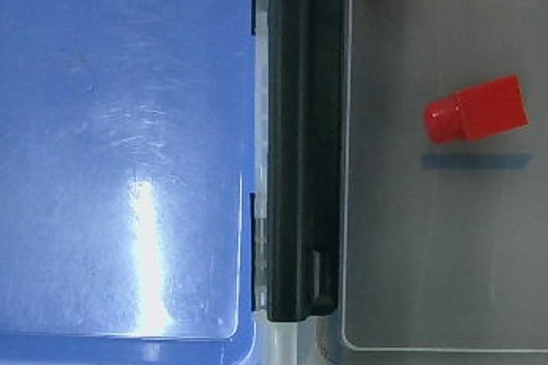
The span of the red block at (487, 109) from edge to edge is 3.0 cm.
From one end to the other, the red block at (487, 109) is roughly 5.8 cm.
